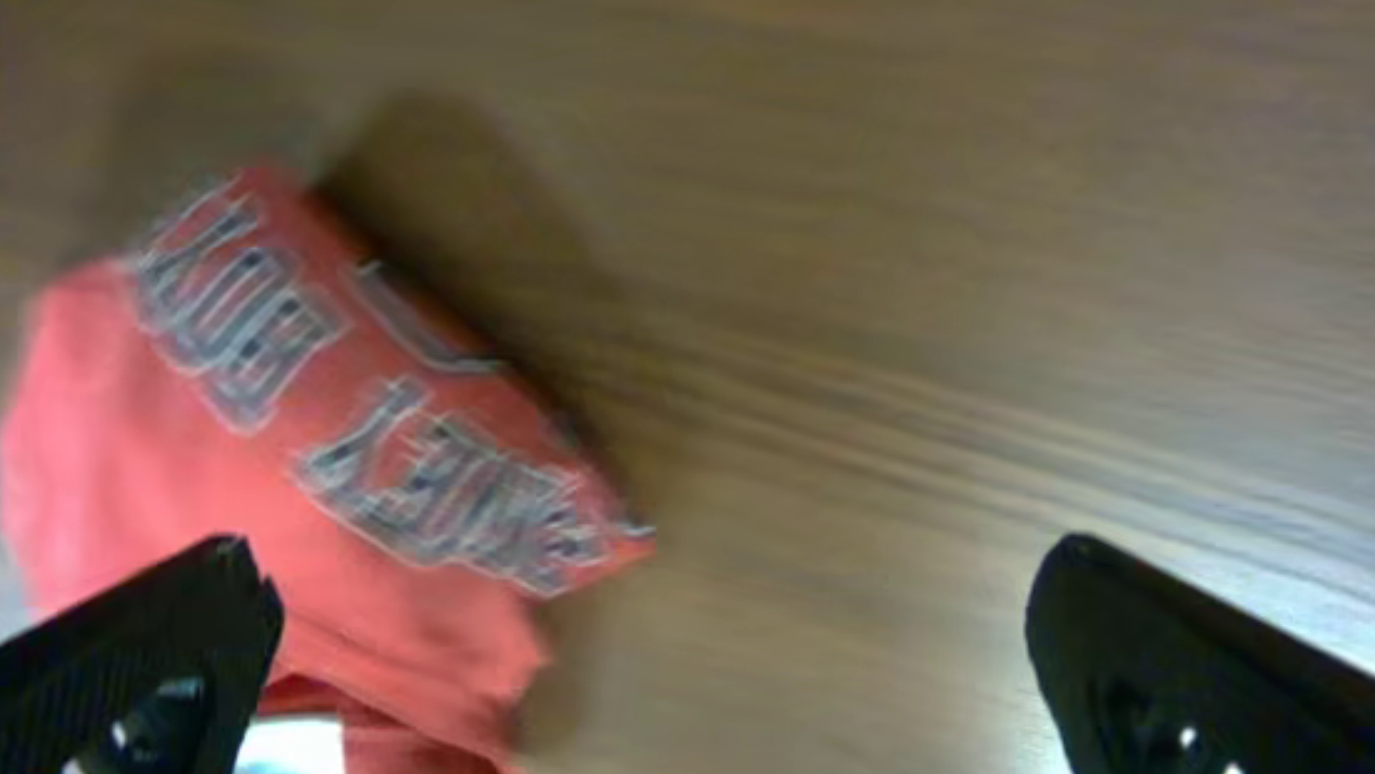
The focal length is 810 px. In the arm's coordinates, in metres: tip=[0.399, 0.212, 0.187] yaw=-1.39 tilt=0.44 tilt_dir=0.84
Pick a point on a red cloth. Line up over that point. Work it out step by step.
Red cloth: pixel (260, 400)
Where the gripper would land: (811, 430)
Gap right in the image ≈ -0.161 m
Gap up in the image ≈ 0.013 m
Image right, in the arm's axes = (cos(yaw), sin(yaw)) = (cos(-1.39), sin(-1.39)) = (0.180, -0.984)
Image up, in the arm's axes = (-sin(yaw), cos(yaw)) = (0.984, 0.180)
Move = gap right × image right + gap up × image up = -0.161 × (0.180, -0.984) + 0.013 × (0.984, 0.180) = (-0.016, 0.161) m
Target = tip + move = (0.399, 0.212) + (-0.016, 0.161) = (0.383, 0.373) m
Distance to move = √((-0.016)² + 0.161²) = 0.162 m
Lined up to begin with (within 0.02 m)? 0.162 ≥ 0.02, so no
